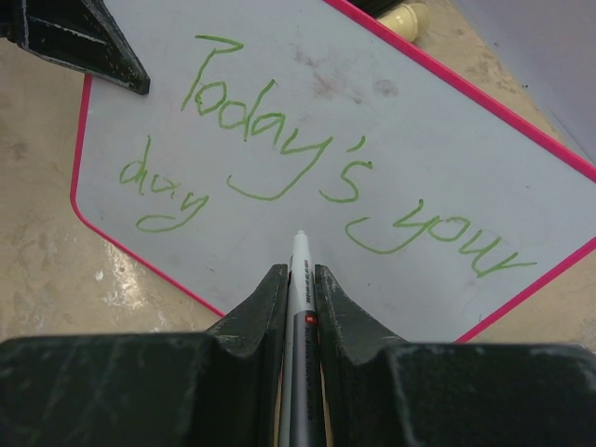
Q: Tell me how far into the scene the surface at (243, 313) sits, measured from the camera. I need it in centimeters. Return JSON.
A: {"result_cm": 9.3}
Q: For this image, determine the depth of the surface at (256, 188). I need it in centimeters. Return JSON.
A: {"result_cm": 27.3}
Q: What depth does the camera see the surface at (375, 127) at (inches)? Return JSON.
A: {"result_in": 8.9}
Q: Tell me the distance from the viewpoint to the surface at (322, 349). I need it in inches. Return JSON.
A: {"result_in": 3.7}
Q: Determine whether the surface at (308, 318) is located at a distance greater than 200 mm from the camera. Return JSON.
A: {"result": false}
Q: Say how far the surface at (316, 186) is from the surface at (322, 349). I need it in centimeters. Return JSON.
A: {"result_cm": 17.4}
